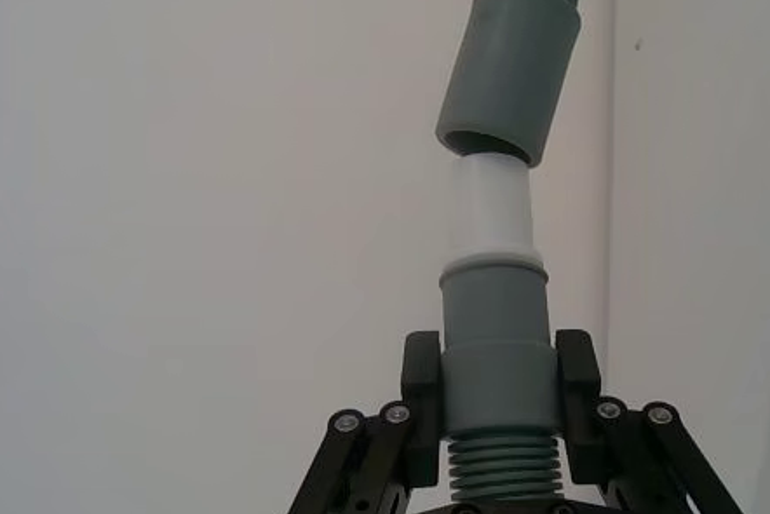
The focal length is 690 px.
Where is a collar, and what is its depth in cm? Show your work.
Pixel: (511, 72)
Edge pixels: (470, 14), (574, 44)
Span in pixels = sqrt((574 - 470)^2 + (44 - 14)^2) = 108 px
True span ≈ 2.7 cm
Depth = focal length * true span / span in pixels = 690 * 2.7 / 108 = 17.3 cm
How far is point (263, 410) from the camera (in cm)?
44.4
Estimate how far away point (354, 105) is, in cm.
50.8
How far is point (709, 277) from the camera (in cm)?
39.0
